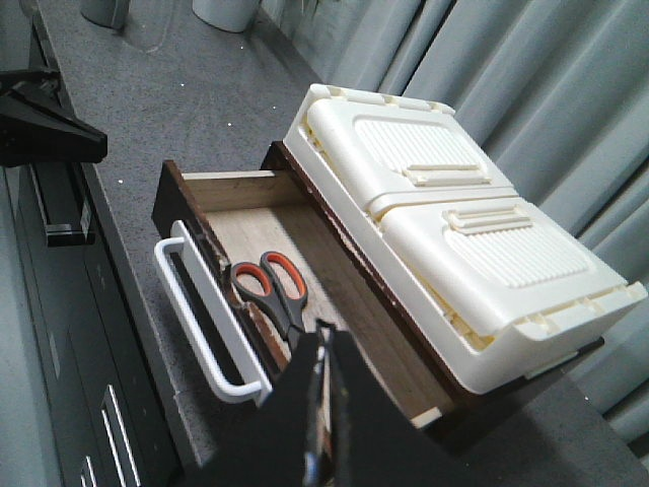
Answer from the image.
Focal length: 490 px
What's the depth to the point at (206, 155)?
Options: 0.84m | 0.50m
0.84m
which one is more distant the point at (349, 381) or the point at (438, 37)
Options: the point at (438, 37) | the point at (349, 381)
the point at (438, 37)
Can you tell how far the point at (67, 344) is from the camera?
Options: 0.97m | 0.45m | 0.21m
0.97m
Am I right that the point at (123, 197) is closer to the camera than the point at (3, 426), or not?
Options: No | Yes
Yes
Give the depth of the point at (136, 392) relative to the camera.
Options: 2.73m | 1.32m | 0.64m | 5.64m
0.64m
Not the pixel distance, the real one: how far is the point at (136, 392) from the point at (438, 37)?
Options: 0.84m | 1.28m
0.84m
Please compute the straight-line distance between the point at (123, 197) and the point at (3, 426).
Options: 0.86m | 1.22m
0.86m
